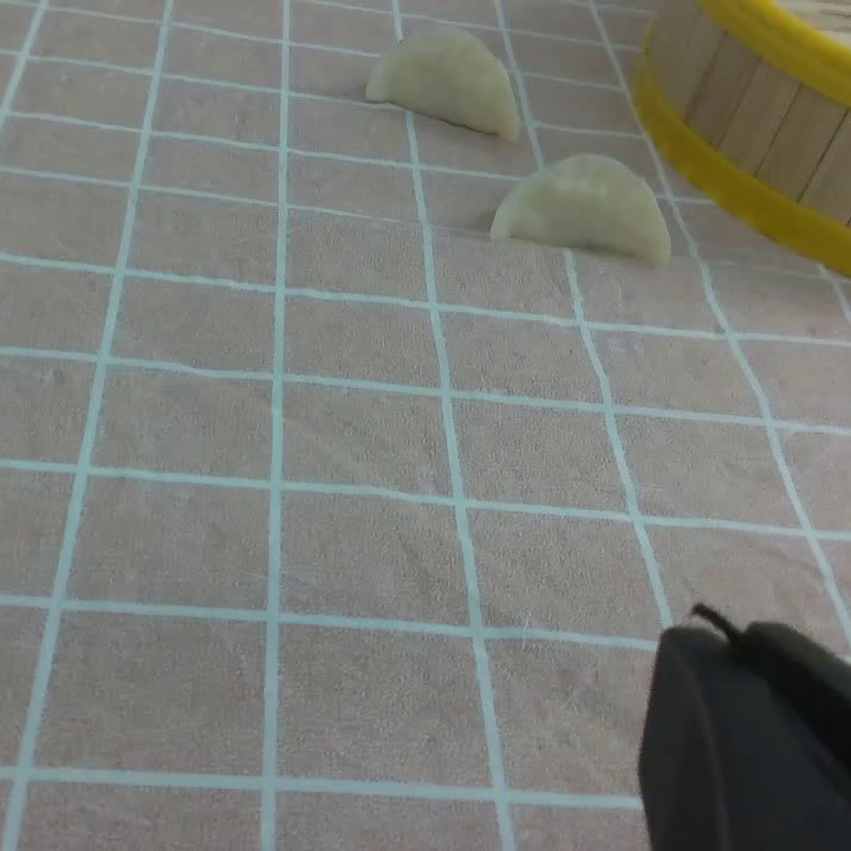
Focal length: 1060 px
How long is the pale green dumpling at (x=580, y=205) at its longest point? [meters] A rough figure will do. Approximately 0.05 m.
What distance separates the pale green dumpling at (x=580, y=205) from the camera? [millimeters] Approximately 377 mm.
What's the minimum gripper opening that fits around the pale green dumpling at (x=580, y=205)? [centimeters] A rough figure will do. Approximately 3 cm.
